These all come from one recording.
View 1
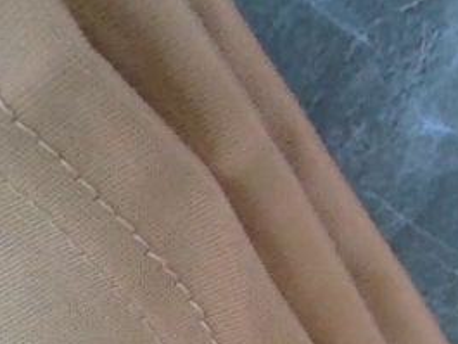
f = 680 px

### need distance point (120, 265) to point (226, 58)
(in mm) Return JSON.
{"estimate_mm": 26}

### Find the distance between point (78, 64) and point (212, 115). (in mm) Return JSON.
{"estimate_mm": 14}

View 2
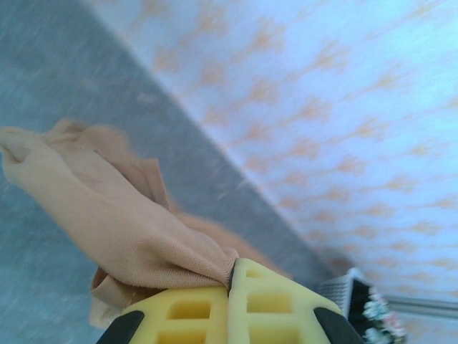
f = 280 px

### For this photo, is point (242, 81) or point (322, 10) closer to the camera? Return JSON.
{"estimate": "point (322, 10)"}

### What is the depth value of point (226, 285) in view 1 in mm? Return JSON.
{"estimate_mm": 78}

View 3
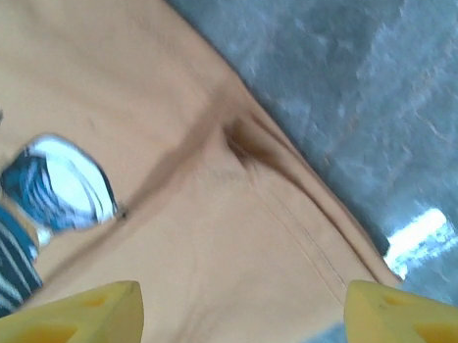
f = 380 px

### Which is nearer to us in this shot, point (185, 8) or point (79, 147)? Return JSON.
{"estimate": "point (185, 8)"}

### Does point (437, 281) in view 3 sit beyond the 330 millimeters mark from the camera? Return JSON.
{"estimate": false}

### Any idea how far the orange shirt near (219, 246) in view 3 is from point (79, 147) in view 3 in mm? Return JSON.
{"estimate_mm": 79}

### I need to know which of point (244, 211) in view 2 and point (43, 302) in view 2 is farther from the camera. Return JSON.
{"estimate": "point (244, 211) in view 2"}

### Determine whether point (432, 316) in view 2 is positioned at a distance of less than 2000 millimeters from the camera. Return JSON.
{"estimate": true}

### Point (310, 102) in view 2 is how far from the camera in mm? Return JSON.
{"estimate_mm": 467}

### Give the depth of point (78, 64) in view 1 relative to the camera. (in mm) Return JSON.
{"estimate_mm": 75}

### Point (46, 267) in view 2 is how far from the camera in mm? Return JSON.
{"estimate_mm": 349}

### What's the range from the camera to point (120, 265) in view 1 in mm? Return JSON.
{"estimate_mm": 79}

